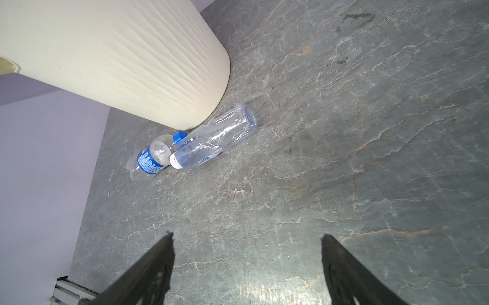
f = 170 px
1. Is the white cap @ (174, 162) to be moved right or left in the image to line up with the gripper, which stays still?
right
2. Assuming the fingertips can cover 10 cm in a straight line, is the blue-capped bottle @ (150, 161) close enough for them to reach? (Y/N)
N
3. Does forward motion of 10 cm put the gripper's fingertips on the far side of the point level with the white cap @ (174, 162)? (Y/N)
N
